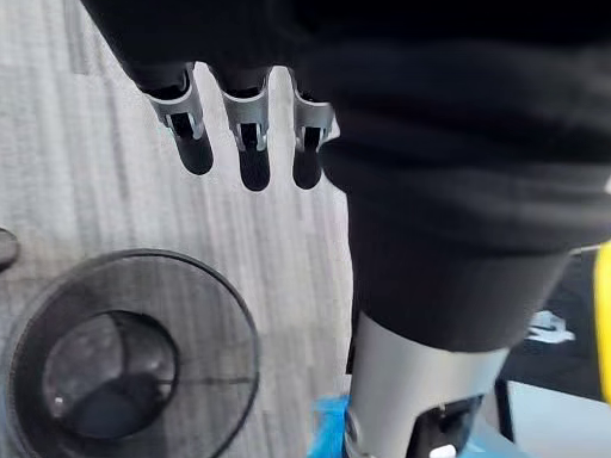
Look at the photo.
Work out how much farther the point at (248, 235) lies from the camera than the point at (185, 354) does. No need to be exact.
around 4 in

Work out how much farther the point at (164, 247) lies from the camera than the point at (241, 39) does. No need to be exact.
around 20 in

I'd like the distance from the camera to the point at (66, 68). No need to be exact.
around 21 in

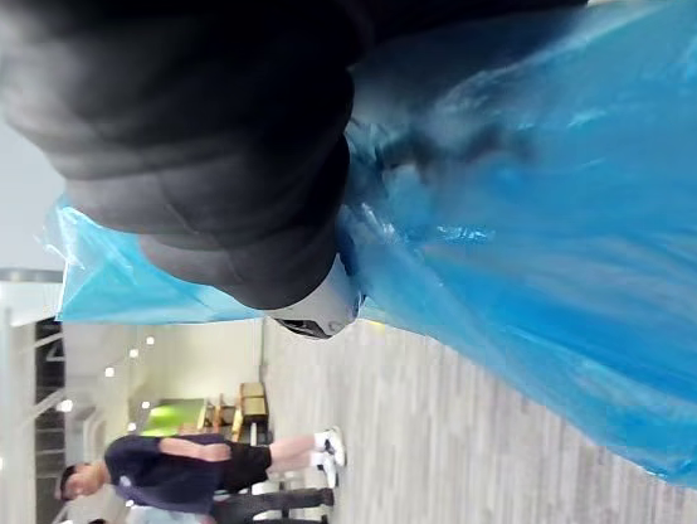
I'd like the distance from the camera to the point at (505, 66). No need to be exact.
around 4 in

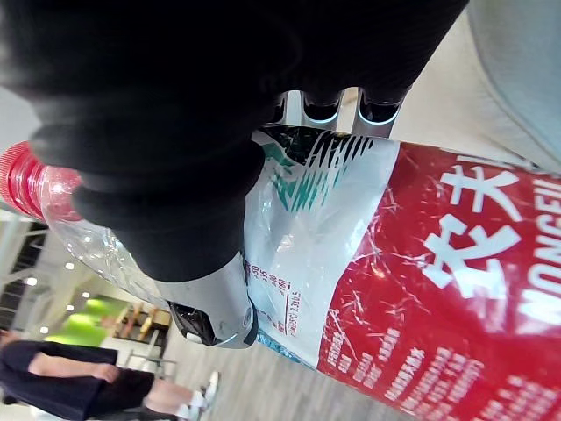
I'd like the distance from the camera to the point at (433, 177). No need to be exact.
around 3 in

